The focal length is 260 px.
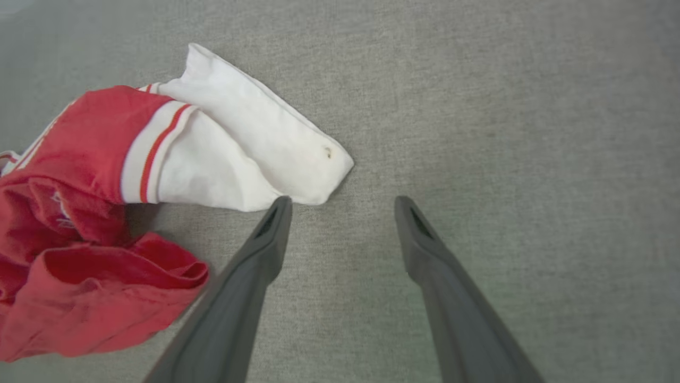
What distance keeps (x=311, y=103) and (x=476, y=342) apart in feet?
0.450

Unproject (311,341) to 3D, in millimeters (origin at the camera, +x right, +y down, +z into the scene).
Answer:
(-15, 82, 137)

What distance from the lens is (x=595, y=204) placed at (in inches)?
4.60

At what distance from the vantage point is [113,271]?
0.119 metres

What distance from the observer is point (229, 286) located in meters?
0.067

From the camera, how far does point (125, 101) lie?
142 mm

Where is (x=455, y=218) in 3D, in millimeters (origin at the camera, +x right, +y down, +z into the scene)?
(58, 15, 129)

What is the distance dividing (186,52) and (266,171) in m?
0.120

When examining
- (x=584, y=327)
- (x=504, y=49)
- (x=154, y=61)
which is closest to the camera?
(x=584, y=327)

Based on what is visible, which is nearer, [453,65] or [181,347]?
[181,347]

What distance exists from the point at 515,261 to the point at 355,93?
11.9 centimetres

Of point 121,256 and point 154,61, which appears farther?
point 154,61

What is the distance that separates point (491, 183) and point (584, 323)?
0.076 metres

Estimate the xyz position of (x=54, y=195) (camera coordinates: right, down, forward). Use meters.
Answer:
(-0.141, 0.004, 0.122)

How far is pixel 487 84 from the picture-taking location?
135 millimetres

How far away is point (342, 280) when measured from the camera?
136mm

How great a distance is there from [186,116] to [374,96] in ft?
0.345

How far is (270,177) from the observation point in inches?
5.73

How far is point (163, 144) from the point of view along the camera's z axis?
13.6cm

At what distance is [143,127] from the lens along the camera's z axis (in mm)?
137

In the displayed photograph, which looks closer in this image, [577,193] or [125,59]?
[577,193]

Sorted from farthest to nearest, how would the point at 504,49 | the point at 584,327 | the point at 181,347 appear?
the point at 504,49, the point at 584,327, the point at 181,347

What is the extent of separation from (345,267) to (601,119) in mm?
147
